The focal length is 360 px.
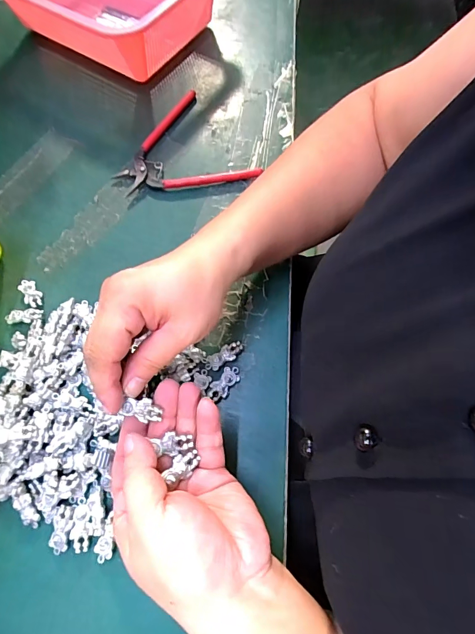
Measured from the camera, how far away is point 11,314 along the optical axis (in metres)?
0.318

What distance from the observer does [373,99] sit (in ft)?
0.928

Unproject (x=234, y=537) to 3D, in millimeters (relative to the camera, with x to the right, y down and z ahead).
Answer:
(-1, 115, 190)

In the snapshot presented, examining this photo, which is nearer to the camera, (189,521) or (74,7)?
(189,521)

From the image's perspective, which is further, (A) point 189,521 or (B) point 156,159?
(B) point 156,159

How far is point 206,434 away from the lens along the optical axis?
22.3 centimetres

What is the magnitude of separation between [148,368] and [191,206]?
195 millimetres

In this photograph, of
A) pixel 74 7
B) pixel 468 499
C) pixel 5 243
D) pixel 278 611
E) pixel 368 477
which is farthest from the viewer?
pixel 74 7

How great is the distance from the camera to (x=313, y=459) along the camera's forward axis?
0.590ft

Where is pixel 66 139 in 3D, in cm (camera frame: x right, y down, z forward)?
(-18.9, -19.7, 40.1)

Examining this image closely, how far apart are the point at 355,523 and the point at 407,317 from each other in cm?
8.9

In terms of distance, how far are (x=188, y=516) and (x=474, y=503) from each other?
125 millimetres

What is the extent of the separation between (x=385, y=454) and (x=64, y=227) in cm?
34.6

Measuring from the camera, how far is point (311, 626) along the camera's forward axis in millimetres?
178

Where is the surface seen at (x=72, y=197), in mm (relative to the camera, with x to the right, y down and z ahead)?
(-170, -123, 373)

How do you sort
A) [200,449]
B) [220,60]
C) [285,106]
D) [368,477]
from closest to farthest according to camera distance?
[368,477] < [200,449] < [285,106] < [220,60]

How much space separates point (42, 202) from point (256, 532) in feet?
1.181

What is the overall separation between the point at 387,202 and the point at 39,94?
44.8cm

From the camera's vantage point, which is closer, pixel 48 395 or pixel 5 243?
pixel 48 395

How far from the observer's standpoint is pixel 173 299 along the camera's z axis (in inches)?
8.30

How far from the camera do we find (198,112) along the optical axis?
0.405 m

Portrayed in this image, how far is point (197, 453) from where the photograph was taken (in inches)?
8.91

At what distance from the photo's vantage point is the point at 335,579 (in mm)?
160
